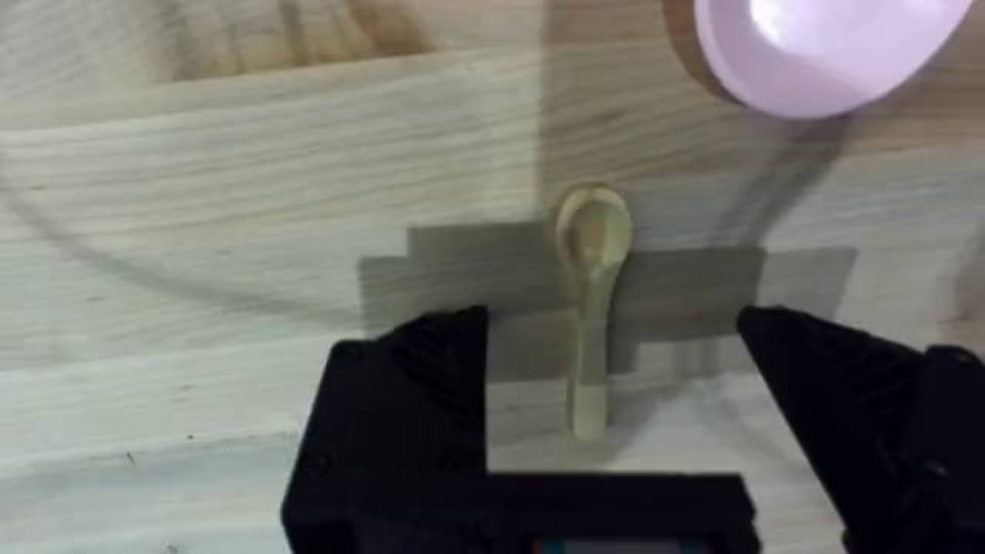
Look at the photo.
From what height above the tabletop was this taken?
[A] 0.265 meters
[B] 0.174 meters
[B]
